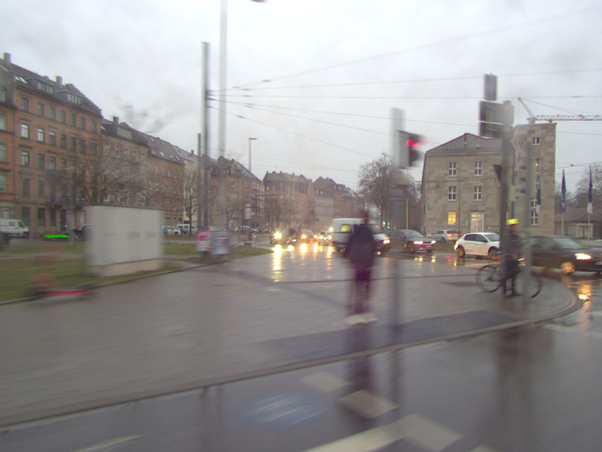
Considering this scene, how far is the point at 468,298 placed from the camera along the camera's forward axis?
386 inches

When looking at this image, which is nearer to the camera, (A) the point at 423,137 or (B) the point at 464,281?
(A) the point at 423,137

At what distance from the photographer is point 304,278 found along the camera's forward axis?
40.6ft

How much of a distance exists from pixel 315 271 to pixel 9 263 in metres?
10.8

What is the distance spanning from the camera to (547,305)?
931cm

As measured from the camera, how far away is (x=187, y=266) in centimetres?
1496

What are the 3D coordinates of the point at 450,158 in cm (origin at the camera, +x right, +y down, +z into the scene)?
(2228, -966, 6534)

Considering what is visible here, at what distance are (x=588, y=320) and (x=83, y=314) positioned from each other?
8.62 m

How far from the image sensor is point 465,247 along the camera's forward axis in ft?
86.8

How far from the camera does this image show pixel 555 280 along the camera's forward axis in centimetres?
1393

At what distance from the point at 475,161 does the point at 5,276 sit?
63.4m

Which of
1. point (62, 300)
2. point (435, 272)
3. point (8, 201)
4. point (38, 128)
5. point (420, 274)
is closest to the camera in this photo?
point (62, 300)

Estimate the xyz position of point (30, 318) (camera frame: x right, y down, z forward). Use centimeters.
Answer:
(-408, 134, 662)

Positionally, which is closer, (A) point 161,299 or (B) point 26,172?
(A) point 161,299

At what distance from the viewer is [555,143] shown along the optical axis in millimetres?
60413

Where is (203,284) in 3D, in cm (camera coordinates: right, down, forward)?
(-236, 137, 1061)

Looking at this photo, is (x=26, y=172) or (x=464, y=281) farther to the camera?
(x=26, y=172)

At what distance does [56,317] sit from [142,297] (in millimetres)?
2003

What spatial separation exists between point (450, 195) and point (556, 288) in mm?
56069

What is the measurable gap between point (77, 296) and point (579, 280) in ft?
47.6

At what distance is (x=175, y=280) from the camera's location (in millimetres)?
11085

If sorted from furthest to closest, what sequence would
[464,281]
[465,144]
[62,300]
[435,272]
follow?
1. [465,144]
2. [435,272]
3. [464,281]
4. [62,300]

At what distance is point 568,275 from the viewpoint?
16.7m
